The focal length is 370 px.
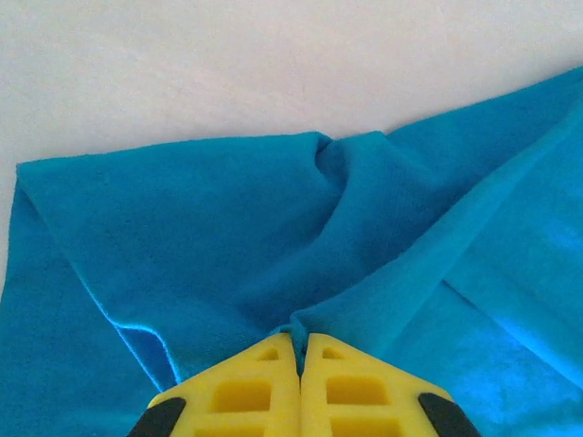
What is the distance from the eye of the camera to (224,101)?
0.479 ft

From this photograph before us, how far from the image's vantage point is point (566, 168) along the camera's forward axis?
0.596 ft

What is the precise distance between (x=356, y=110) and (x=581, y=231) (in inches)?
5.42

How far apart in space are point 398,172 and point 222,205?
0.245 feet

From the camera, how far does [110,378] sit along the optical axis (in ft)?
0.501

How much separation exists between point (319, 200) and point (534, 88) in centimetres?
11.6

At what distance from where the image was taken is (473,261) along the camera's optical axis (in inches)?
7.07

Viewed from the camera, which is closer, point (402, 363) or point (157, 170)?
point (157, 170)

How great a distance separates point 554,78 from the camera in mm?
173

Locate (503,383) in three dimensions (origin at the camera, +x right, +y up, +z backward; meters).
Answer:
(0.114, -0.088, -0.196)

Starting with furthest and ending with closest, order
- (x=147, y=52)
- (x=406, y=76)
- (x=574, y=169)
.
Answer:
1. (x=574, y=169)
2. (x=406, y=76)
3. (x=147, y=52)

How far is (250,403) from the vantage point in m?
0.073

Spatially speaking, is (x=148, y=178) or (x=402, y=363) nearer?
(x=148, y=178)

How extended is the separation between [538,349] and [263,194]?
0.547 feet

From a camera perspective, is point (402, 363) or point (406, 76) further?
point (402, 363)

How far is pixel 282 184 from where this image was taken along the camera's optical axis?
15.2 centimetres

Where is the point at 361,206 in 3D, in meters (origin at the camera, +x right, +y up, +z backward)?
(0.029, 0.005, -0.155)

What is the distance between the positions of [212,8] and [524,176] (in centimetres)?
15.9

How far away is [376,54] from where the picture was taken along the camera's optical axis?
0.156m

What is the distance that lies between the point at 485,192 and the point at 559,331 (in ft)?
0.325

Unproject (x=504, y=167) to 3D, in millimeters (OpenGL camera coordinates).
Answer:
(94, 22, -162)

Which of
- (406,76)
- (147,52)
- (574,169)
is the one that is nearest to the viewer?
(147,52)

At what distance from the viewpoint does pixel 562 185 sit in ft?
0.602
